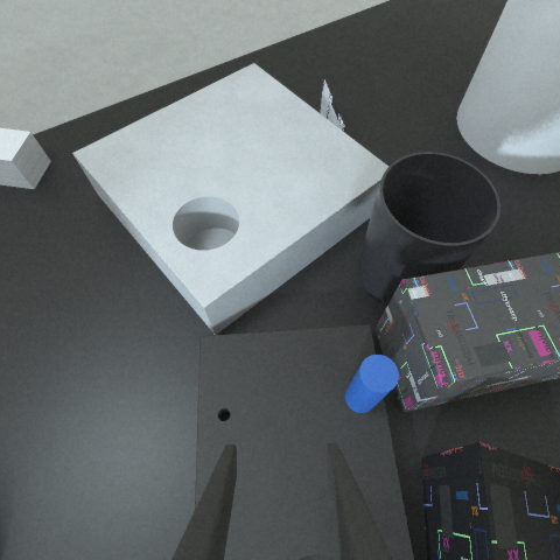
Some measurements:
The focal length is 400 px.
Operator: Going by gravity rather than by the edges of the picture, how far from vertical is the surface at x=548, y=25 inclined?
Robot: 0°
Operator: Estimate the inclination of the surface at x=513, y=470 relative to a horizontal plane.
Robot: 42°
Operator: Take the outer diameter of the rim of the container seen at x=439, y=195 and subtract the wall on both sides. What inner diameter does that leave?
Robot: 75 millimeters
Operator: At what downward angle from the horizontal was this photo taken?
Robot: 62°
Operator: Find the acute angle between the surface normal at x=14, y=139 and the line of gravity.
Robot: 0°
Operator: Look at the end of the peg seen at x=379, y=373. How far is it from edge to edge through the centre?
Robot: 22 millimeters
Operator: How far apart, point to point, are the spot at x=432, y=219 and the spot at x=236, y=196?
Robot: 162 millimeters
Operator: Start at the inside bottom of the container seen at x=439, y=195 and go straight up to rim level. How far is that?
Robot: 96 millimeters
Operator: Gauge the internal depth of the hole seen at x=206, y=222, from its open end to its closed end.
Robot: 43 millimeters
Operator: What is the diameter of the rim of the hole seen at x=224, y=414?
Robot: 9 millimeters
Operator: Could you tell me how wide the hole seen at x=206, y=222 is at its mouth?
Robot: 51 millimeters
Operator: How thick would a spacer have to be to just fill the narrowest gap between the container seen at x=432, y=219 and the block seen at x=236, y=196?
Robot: 20 millimeters
